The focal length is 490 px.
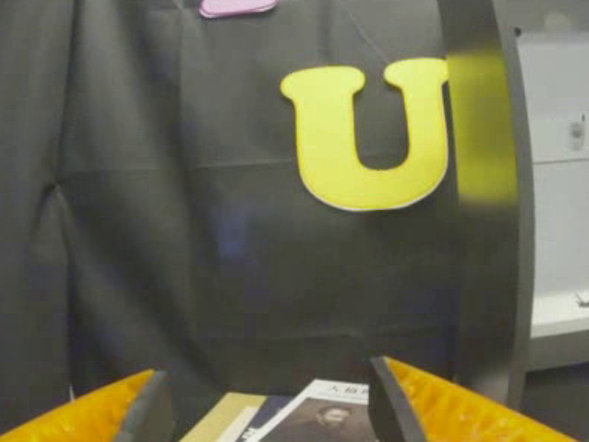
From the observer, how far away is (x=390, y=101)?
33.0 cm

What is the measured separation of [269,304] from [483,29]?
0.261 metres

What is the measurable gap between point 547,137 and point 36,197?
0.347 m

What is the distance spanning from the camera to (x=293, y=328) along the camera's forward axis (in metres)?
0.349

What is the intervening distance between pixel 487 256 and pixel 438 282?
155 millimetres

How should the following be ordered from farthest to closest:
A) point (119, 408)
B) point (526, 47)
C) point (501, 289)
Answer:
point (526, 47), point (501, 289), point (119, 408)

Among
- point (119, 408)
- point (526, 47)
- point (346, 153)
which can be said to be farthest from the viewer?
point (346, 153)

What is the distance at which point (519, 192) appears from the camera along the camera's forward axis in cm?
14.0

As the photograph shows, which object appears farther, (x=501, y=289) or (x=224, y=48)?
(x=224, y=48)

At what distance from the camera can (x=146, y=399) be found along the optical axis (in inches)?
4.86

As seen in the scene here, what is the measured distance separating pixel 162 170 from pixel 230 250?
85 mm

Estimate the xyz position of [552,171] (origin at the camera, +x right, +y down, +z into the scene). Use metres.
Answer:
(0.138, -0.024, 0.230)

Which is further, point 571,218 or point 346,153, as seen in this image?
point 346,153

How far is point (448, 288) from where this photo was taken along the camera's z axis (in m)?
0.332

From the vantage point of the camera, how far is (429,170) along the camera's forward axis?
1.064ft

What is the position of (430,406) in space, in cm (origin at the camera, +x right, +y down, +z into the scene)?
(3.7, 5.9, 11.9)

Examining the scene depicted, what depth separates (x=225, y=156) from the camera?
34.6cm

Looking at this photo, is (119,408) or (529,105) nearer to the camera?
(119,408)

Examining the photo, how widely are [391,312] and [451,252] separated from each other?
0.212ft

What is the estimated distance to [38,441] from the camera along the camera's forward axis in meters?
0.093

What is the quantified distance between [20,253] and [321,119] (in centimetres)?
24.8

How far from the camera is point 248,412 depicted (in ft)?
1.011

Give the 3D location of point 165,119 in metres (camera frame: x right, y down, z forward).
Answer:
(-0.099, -0.087, 0.348)
